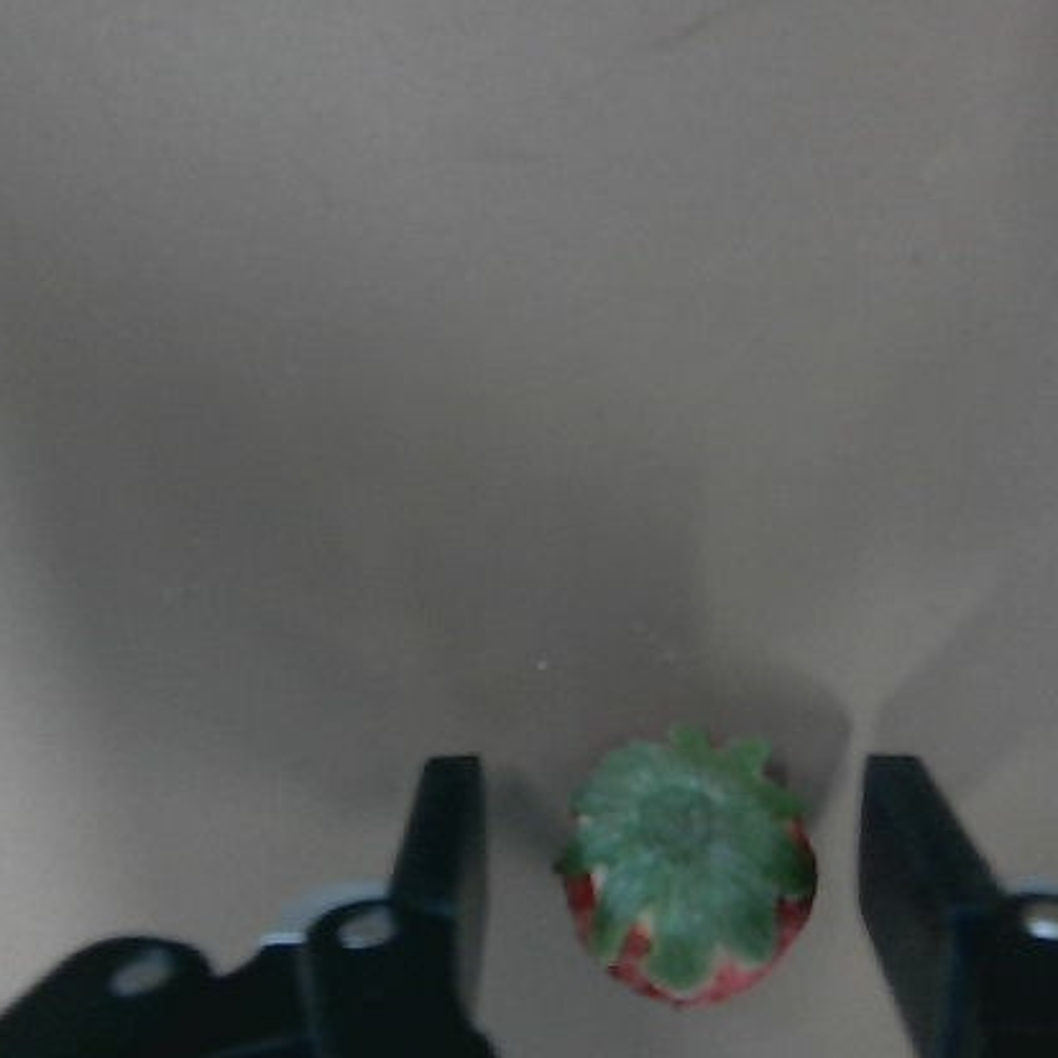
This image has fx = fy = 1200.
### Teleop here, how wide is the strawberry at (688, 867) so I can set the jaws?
roughly 2.9 centimetres

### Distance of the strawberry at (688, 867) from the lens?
roughly 13.6 centimetres

